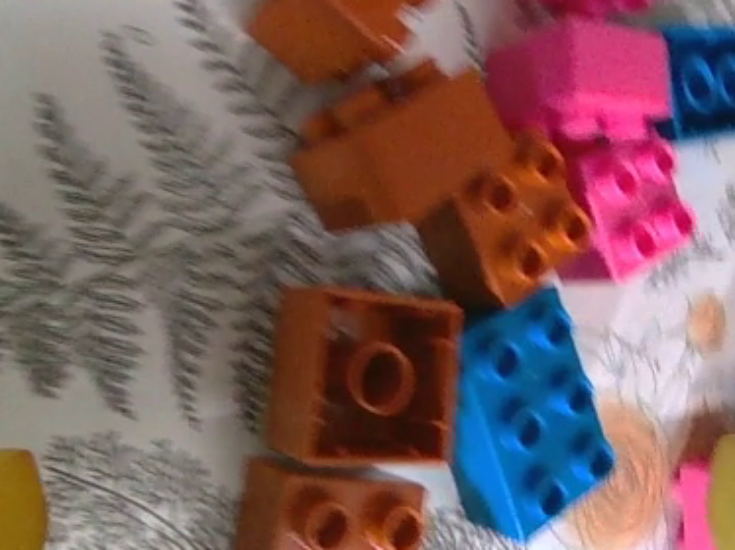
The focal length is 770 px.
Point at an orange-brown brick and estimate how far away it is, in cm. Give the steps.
Pixel: (513, 224)
Edge pixels: (441, 280), (566, 182)
Size in pixels = √((566 − 441)² + (280 − 182)²) = 159 px
True size ≈ 3.7 cm
Distance from the camera = focal length × true size / size in pixels = 770 × 3.7 / 159 = 17.9 cm
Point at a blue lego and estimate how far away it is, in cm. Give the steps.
Pixel: (531, 444)
Edge pixels: (485, 318), (550, 519)
Size in pixels = √((550 − 485)² + (519 − 318)²) = 211 px
True size ≈ 4.6 cm
Distance from the camera = focal length × true size / size in pixels = 770 × 4.6 / 211 = 16.8 cm
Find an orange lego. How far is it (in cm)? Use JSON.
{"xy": [329, 22], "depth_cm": 14.4}
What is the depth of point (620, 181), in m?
0.188
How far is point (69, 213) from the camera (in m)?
0.141
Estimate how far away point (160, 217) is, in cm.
15.0
